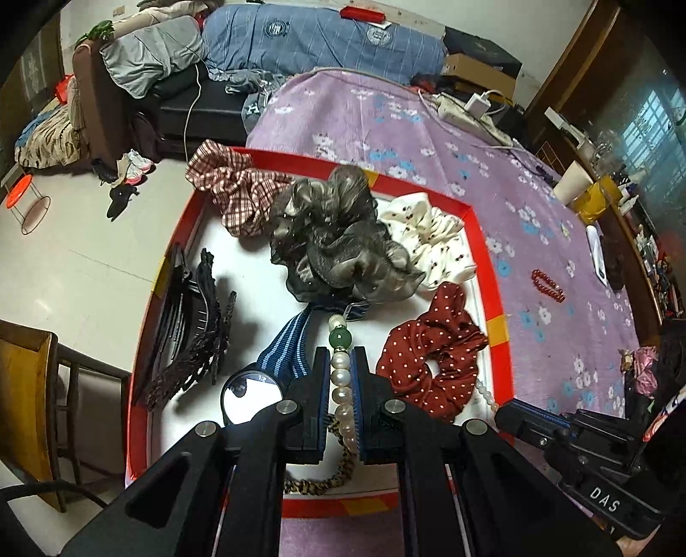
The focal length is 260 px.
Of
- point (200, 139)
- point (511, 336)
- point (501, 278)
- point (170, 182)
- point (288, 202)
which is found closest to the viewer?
point (288, 202)

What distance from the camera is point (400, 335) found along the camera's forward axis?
161 millimetres

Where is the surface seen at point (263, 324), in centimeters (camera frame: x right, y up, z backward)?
(-5.1, -2.5, -16.7)

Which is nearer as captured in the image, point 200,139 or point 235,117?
point 235,117

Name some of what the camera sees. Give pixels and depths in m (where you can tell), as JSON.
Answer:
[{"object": "red bead bracelet", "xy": [547, 285]}, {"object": "purple tablecloth", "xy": [535, 205], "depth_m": 0.375}, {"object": "red tray", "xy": [479, 239], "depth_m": 0.238}, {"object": "pearl necklace", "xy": [340, 377]}, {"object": "white scrunchie", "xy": [433, 239], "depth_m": 0.210}, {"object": "dark red scrunchie", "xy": [433, 355], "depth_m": 0.167}]

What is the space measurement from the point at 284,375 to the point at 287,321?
4.1cm

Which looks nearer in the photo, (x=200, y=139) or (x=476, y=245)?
(x=476, y=245)

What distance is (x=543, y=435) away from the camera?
9.8 centimetres

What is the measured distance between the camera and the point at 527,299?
0.853 feet

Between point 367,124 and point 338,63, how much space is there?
1.189 m

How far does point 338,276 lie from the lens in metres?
0.142

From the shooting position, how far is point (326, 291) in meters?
0.154

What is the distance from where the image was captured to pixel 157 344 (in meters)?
0.111

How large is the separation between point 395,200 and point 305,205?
94 mm

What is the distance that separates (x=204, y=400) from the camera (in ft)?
0.444

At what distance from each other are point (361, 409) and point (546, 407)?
0.870ft

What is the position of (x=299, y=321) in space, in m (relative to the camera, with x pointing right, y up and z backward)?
(-0.026, -0.021, -0.157)

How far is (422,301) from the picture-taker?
0.690 feet
